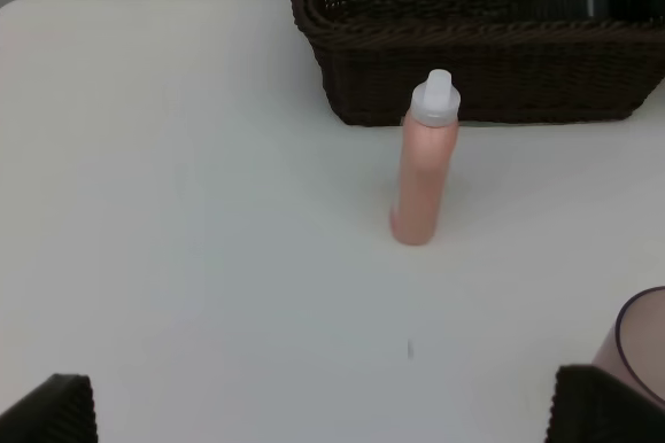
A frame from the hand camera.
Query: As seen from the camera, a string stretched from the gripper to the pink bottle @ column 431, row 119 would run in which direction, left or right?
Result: right
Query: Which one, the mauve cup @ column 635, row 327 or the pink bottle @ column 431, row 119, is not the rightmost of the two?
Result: the pink bottle
